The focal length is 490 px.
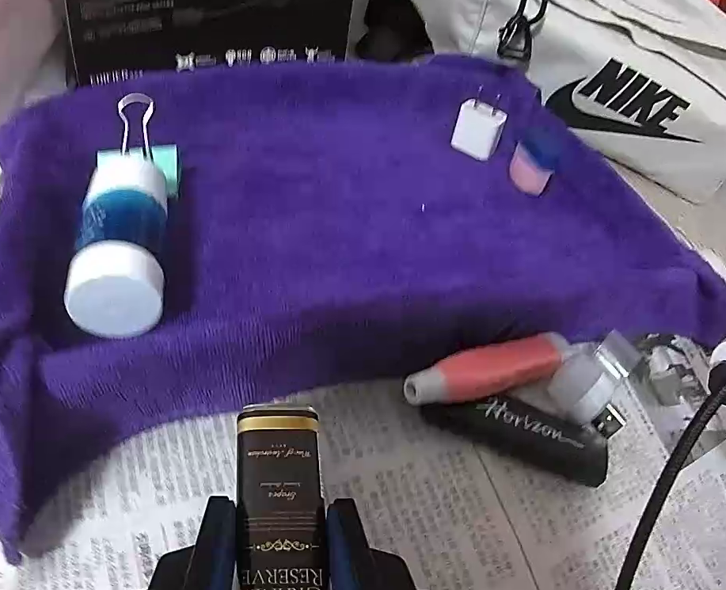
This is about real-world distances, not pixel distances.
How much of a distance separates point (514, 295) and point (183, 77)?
8.74 inches

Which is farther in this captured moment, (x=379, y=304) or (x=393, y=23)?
(x=393, y=23)

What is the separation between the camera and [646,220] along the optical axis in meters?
0.250

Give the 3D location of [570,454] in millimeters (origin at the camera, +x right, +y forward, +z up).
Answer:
(78, 161, -54)

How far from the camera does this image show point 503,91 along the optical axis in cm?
32.9

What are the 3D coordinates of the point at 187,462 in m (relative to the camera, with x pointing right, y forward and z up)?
(-0.057, 0.143, -0.053)

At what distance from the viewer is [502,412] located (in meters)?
0.166

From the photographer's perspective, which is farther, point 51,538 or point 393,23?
point 393,23

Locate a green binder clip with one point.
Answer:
(146, 156)

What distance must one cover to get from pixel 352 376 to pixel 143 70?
0.289 metres

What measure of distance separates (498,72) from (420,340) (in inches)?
10.37

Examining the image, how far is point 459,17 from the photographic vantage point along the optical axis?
1.080 feet

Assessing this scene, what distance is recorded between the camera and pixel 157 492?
0.438ft

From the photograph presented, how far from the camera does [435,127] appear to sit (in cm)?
31.6

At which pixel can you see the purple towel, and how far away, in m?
[336, 251], 0.215 m

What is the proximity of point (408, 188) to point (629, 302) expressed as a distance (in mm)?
128

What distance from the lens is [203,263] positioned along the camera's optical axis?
19.7 centimetres

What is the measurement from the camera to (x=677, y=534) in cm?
15.6

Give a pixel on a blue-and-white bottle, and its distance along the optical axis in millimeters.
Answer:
(122, 251), 150 millimeters

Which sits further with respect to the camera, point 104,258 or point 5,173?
point 5,173
